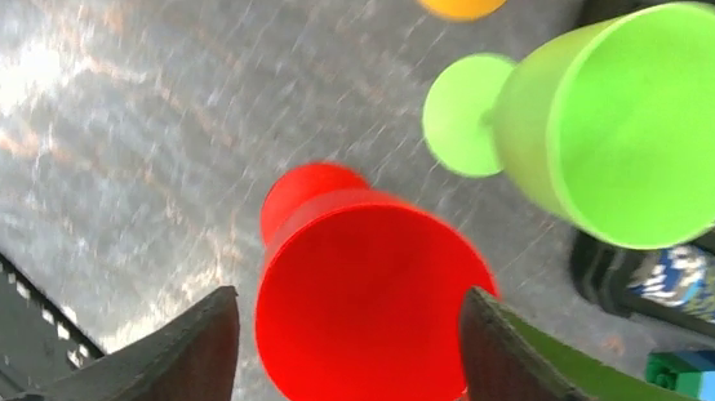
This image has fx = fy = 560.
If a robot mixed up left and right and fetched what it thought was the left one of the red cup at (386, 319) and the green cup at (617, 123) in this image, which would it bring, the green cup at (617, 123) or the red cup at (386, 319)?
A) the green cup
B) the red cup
A) the green cup

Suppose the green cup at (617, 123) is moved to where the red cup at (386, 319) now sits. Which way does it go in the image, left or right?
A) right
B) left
B) left

